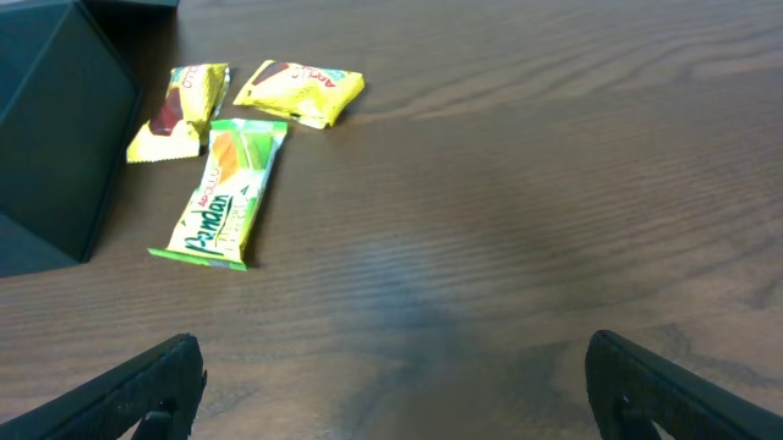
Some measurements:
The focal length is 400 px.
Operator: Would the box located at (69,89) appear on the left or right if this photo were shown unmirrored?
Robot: left
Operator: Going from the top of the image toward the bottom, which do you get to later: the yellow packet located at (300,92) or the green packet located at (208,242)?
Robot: the green packet
